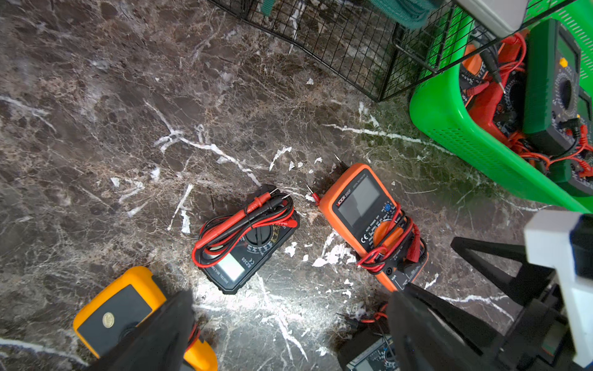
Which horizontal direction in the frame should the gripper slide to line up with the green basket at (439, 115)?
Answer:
right
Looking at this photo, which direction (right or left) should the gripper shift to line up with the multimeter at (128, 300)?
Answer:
left
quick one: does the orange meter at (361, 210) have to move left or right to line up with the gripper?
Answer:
left
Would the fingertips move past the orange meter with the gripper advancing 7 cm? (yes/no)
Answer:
no
